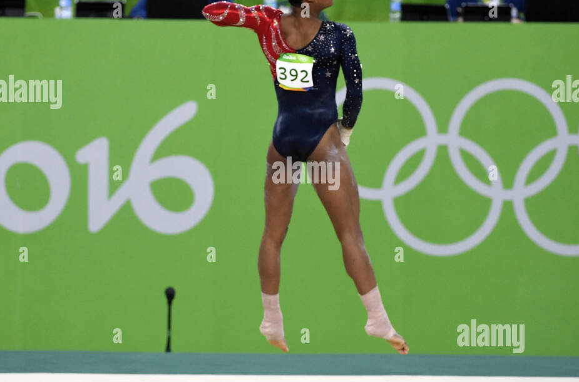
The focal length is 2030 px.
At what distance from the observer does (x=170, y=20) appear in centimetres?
1409

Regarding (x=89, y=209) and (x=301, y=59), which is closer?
(x=301, y=59)

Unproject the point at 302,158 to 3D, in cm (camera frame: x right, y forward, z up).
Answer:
(8, 1176, 19)

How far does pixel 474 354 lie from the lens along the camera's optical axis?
46.4ft

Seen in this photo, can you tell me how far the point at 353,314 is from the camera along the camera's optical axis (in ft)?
46.2

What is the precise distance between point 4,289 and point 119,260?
0.82 m

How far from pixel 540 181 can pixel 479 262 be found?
2.31ft

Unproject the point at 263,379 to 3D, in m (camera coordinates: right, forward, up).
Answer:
(-0.15, 12.21, -1.13)

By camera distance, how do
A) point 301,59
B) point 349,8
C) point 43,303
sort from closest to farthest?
point 301,59 < point 43,303 < point 349,8

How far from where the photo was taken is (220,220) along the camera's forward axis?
14.1 m

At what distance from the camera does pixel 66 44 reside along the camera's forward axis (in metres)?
14.0

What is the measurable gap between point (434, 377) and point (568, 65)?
2811mm

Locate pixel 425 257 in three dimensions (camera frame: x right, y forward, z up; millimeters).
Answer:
(951, 14139, -460)

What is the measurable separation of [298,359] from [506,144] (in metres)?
2.09

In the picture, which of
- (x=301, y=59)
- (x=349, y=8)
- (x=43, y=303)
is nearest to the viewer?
(x=301, y=59)

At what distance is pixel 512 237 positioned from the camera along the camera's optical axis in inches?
556

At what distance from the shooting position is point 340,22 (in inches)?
487

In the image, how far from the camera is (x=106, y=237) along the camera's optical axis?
1405cm

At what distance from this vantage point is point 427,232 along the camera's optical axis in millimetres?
14147

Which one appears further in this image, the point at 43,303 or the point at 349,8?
the point at 349,8

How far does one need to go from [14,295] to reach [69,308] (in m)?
0.38

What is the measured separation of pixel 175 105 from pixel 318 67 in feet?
9.36

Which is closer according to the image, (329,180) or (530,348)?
(329,180)
